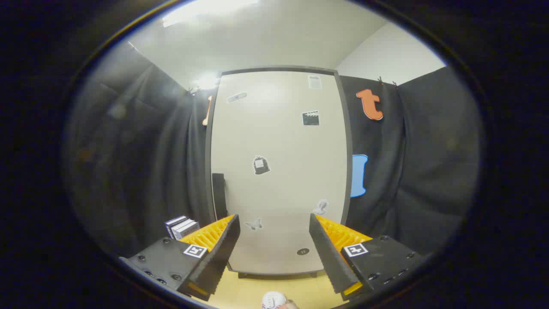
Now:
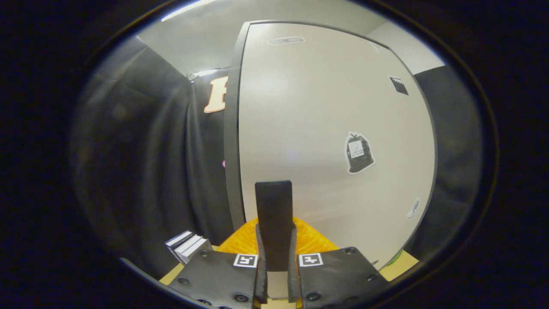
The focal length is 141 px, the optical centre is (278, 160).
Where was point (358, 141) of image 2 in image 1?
[260, 160]
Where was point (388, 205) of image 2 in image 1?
[287, 196]
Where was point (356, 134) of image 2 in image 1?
[259, 156]
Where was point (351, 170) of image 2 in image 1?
[256, 173]
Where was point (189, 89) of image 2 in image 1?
[191, 101]
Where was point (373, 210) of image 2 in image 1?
[273, 196]
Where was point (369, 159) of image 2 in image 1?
[266, 169]
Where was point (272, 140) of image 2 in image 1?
[222, 158]
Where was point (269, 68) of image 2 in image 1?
[224, 121]
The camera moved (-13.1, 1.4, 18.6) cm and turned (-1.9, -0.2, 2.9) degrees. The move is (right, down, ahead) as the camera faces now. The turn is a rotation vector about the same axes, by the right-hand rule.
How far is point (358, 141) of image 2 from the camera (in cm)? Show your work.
Same point in image 1: (260, 160)
Lens distortion: too large to triangulate
Estimated depth ≈ 14.0 cm
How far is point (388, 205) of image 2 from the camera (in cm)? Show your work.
Same point in image 1: (287, 196)
Lens distortion: too large to triangulate
Estimated depth ≈ 14.4 cm
